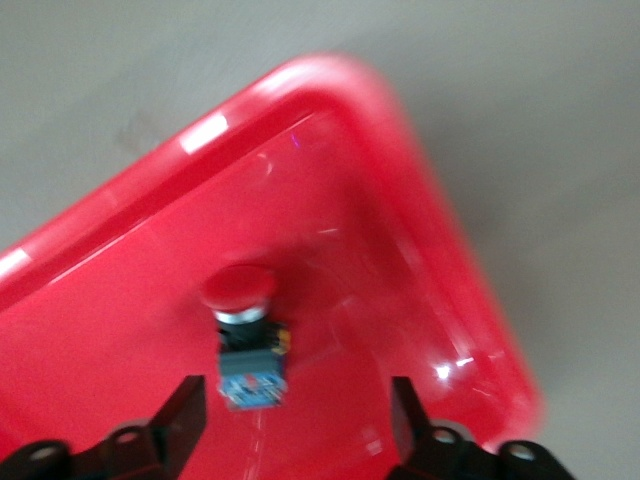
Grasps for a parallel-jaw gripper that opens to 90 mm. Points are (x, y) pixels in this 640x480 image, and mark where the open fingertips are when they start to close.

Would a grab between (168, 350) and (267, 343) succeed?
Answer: No

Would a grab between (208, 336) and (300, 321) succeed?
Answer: Yes

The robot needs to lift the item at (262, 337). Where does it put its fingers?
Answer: [[205, 337], [304, 322]]

